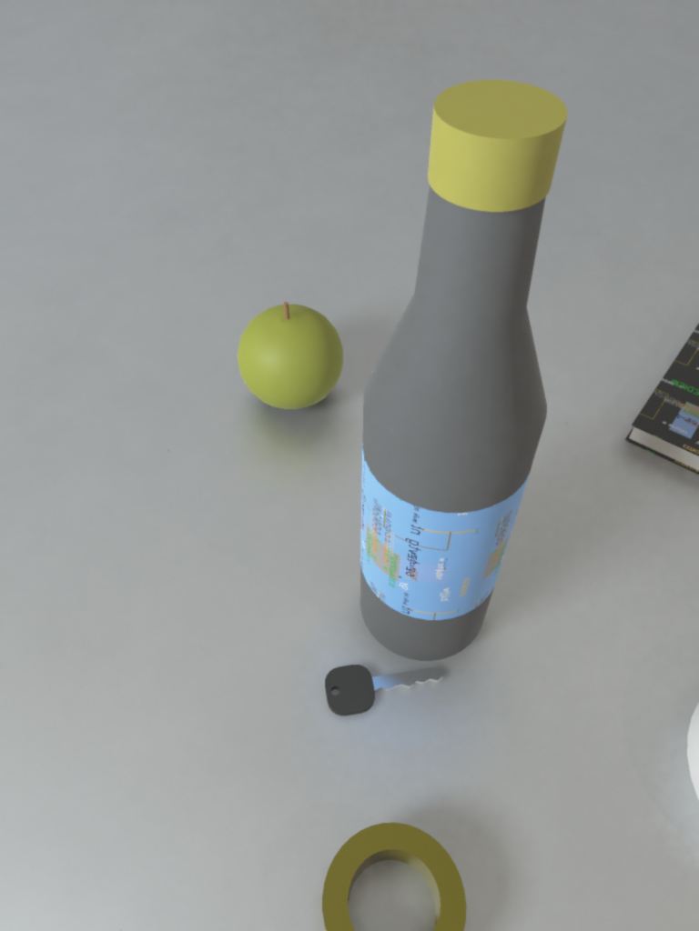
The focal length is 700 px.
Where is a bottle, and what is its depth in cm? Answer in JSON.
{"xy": [459, 376], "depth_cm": 19.8}
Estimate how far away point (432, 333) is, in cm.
19.5
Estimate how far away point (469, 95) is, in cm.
16.4
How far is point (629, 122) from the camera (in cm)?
65.3
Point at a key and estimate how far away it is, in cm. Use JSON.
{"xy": [366, 685], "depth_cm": 30.8}
